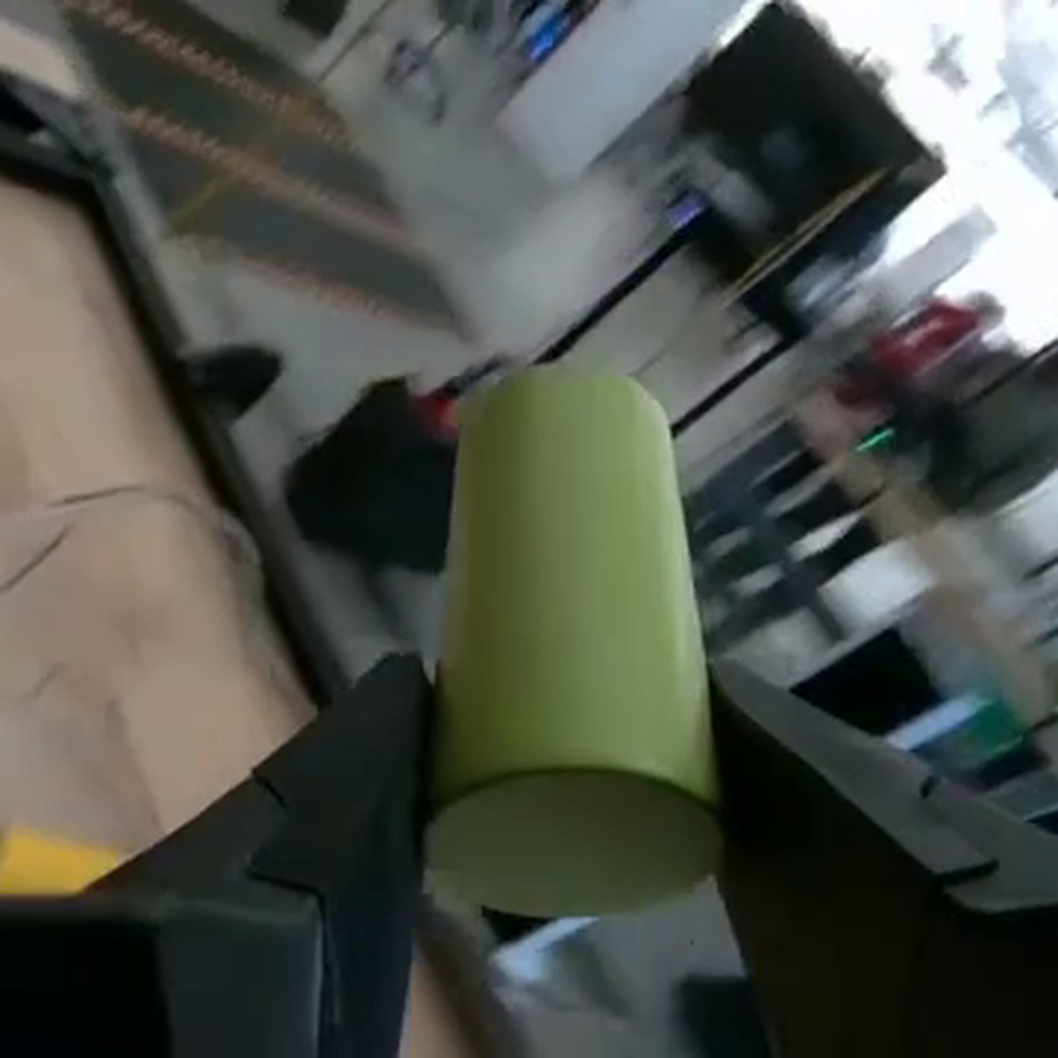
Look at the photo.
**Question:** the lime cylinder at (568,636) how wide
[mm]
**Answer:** Looks like 27 mm.

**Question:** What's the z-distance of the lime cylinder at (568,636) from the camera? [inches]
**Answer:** It's 3.6 in away.

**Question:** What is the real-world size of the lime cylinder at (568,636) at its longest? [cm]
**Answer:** About 6.4 cm, I think.

